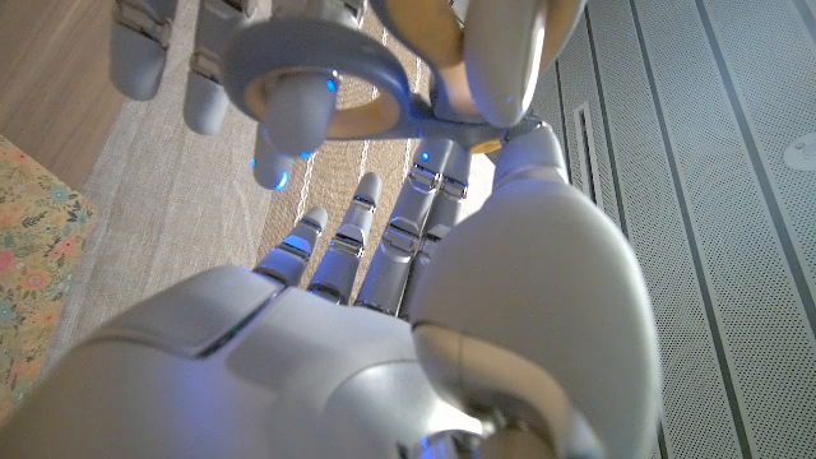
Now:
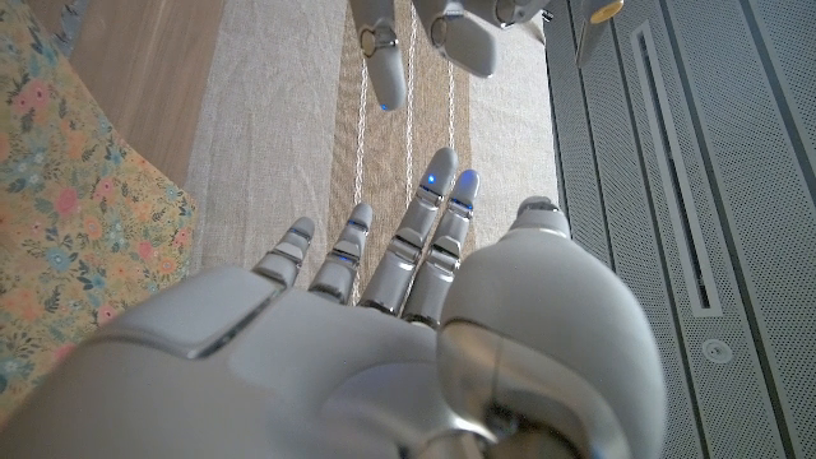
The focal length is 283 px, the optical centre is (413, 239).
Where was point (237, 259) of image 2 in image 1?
[140, 276]
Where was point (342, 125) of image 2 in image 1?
hidden
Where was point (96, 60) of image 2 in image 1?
out of view
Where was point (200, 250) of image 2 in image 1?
[92, 262]
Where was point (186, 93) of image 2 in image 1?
[106, 83]
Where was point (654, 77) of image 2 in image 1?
[589, 150]
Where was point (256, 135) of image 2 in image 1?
[190, 141]
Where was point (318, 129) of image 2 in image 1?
hidden
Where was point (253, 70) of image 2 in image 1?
hidden
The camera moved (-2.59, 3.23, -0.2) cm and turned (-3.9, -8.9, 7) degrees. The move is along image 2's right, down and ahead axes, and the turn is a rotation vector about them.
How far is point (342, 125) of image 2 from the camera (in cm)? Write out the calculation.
Same point in image 1: hidden, so can't triangulate
Depth by eye: about 57.5 cm
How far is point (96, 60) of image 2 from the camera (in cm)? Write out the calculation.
Same point in image 1: out of view, so can't triangulate
Depth by eye: about 25.2 cm
